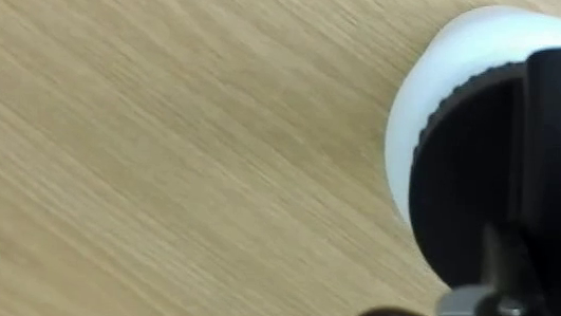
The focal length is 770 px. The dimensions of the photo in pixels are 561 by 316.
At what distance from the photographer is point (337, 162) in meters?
0.462

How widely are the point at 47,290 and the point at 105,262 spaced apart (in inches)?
1.76

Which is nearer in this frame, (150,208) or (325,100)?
(325,100)

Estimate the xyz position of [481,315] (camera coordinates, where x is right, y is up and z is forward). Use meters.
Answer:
(0.032, -0.025, 0.121)

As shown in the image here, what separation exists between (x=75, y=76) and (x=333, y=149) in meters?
0.159

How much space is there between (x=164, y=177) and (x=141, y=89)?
5.4cm

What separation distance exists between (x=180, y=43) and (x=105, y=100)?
5.9 centimetres

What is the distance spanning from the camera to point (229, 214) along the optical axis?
48.6 centimetres

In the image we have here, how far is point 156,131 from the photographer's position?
19.14 inches

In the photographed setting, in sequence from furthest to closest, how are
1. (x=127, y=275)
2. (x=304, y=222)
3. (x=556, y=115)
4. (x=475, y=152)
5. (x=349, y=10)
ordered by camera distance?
(x=127, y=275), (x=304, y=222), (x=349, y=10), (x=475, y=152), (x=556, y=115)

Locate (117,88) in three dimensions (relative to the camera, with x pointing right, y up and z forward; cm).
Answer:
(-9.4, 4.1, 48.6)

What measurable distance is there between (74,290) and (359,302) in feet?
0.602

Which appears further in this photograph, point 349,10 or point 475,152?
point 349,10

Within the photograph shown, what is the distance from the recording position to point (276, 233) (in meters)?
0.481

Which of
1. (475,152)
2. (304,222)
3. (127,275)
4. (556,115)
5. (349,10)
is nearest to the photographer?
(556,115)

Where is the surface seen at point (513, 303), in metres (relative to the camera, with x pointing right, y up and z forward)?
(0.038, -0.024, 0.123)

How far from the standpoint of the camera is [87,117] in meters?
0.495

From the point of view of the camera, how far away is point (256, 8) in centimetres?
45.5

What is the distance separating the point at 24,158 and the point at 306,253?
18.3cm

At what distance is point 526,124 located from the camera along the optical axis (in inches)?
6.27

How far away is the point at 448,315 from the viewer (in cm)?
12.9

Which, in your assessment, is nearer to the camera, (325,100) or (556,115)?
(556,115)

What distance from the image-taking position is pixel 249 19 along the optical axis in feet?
1.502
